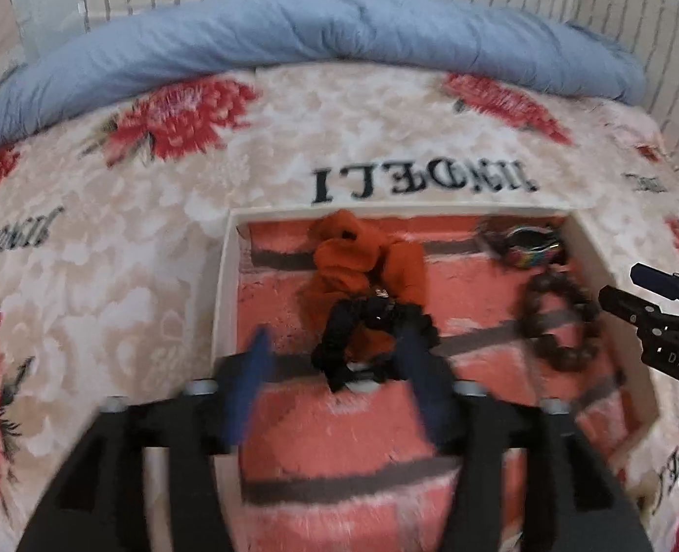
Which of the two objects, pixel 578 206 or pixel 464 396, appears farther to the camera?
pixel 578 206

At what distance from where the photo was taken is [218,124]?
331 millimetres

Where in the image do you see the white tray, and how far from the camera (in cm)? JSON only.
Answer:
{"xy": [226, 287], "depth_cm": 17.6}

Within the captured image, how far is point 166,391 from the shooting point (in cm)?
15.7

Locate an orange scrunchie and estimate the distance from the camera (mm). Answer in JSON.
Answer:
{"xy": [348, 257], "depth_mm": 170}

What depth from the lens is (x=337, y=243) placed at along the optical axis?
6.79 inches

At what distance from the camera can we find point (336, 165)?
286 mm

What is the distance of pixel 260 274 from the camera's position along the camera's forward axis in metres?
0.21

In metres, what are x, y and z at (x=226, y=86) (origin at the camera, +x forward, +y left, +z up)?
(0.393, 0.183, 0.302)

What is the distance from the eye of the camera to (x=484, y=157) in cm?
31.7

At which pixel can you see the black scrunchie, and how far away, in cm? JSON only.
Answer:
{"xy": [368, 341], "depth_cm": 15.7}

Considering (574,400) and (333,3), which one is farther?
(333,3)

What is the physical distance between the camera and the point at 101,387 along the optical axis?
5.95 inches

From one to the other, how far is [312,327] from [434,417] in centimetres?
12.8

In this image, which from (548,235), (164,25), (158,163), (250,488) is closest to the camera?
(250,488)

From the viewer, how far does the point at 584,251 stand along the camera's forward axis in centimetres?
23.0

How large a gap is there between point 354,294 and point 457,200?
168mm

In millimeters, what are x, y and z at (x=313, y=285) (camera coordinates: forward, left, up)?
(196, 17, -6)

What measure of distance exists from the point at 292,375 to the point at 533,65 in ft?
2.56

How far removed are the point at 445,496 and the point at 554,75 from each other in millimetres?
842
